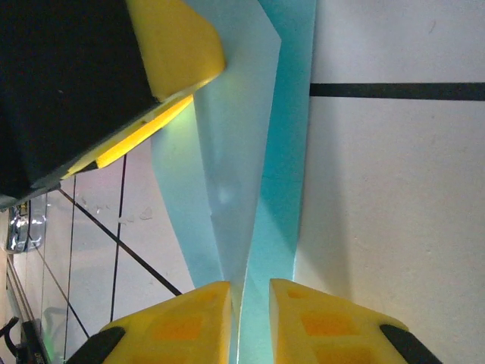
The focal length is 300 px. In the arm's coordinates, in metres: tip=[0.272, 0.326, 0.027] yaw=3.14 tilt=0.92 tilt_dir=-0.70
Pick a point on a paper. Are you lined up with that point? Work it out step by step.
Paper: pixel (264, 191)
Spot straight below the gripper: (281, 285)
Gap right in the picture ≈ -0.003 m
Gap up in the picture ≈ 0.033 m
Picture right, in the arm's axes = (cos(yaw), sin(yaw)) = (cos(3.14), sin(3.14)) = (-1.000, 0.002)
Picture up, in the arm's axes = (-sin(yaw), cos(yaw)) = (-0.002, -1.000)
Move = gap right × picture right + gap up × picture up = -0.003 × (-1.000, 0.002) + 0.033 × (-0.002, -1.000) = (0.003, -0.033) m
Target = tip + move = (0.272, 0.326) + (0.003, -0.033) = (0.275, 0.293) m
Length of the move = √(0.003² + (-0.033)²) = 0.033 m
Lined up (within 0.02 m)? 0.033 ≥ 0.02, so no
